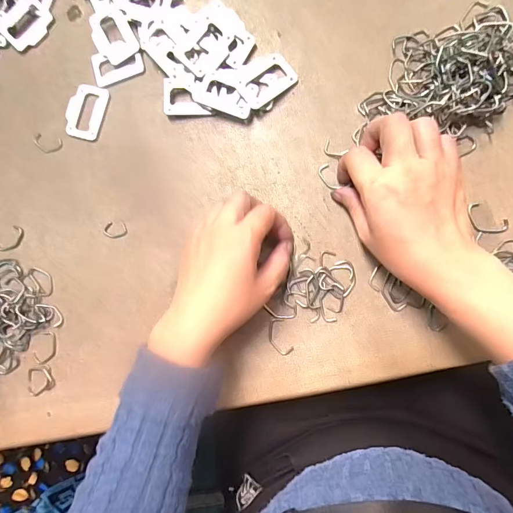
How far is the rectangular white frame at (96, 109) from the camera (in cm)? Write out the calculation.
Endpoints: (92, 85), (78, 139)
Actual size ≈ 5.5 cm
Size in the image = √((92 - 78)² + (139 - 85)²) = 56 px
Focal length ≈ 370 px
Distance = focal length · actual size / size in the image = 370 · 5.5 / 56 = 36.3 cm
